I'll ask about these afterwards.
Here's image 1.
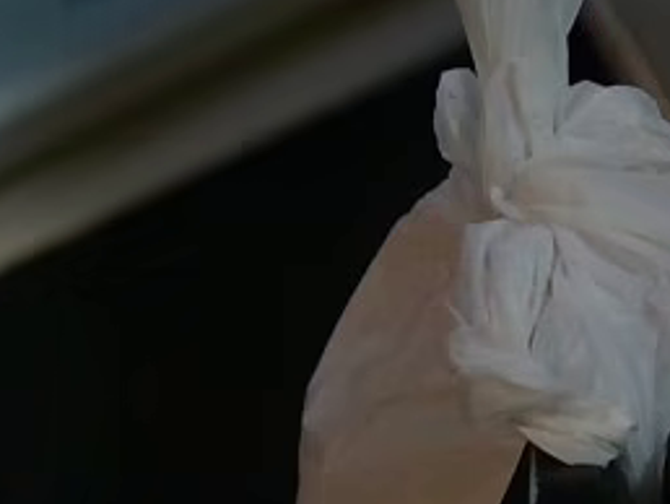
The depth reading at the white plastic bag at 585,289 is 9.4 centimeters.
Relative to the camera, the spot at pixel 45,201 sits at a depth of 80.2 centimeters.
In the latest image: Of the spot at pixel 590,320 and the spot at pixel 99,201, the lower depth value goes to the spot at pixel 590,320.
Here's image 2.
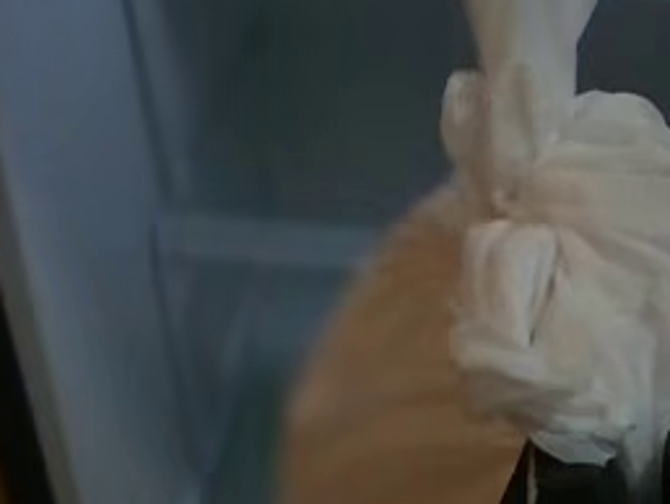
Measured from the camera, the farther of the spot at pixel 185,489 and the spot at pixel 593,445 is the spot at pixel 185,489.
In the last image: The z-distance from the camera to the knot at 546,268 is 9.1 centimeters.
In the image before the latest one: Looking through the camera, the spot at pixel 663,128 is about 11.4 centimeters away.
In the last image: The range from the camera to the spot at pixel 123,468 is 61.8 centimeters.
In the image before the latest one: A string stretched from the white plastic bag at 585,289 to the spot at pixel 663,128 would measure 3.0 centimeters.
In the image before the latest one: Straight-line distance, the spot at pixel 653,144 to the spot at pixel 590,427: 4.0 centimeters.
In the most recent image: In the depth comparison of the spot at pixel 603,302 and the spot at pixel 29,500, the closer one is the spot at pixel 603,302.
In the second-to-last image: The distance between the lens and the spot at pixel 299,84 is 80.8 centimeters.
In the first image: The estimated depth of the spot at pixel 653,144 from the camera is 11.0 centimeters.
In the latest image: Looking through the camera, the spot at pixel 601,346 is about 8.5 centimeters away.
